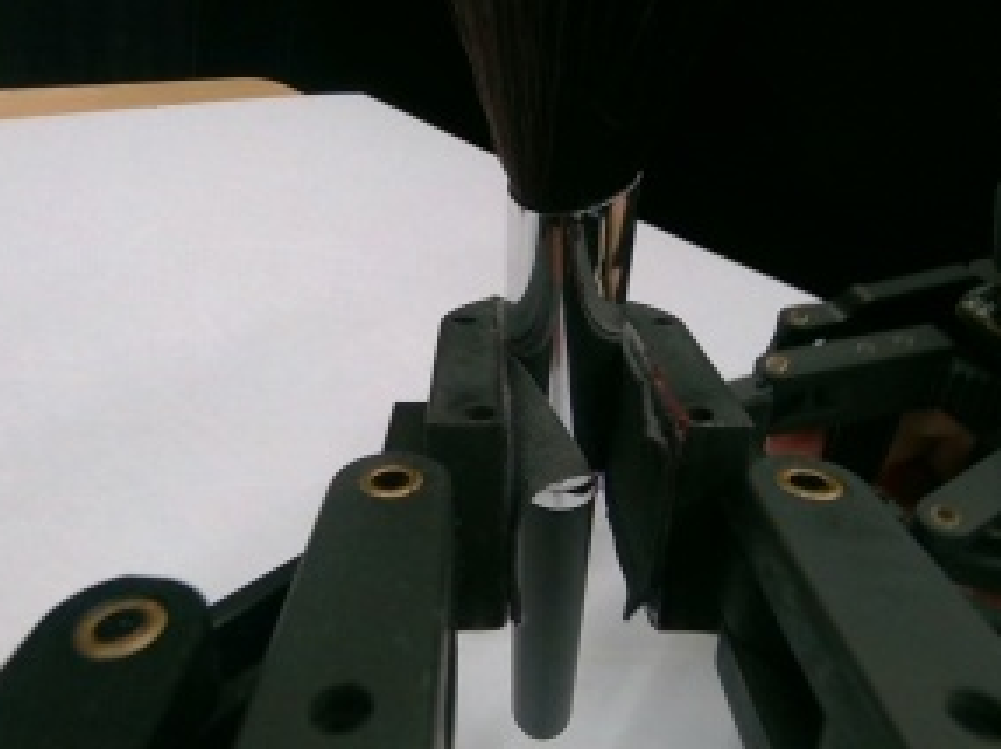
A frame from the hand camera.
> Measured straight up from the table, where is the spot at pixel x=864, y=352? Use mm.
94
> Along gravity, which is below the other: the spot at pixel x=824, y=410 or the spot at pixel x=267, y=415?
spot at pixel x=267, y=415
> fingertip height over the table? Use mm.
104
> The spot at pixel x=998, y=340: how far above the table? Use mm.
107
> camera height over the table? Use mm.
163
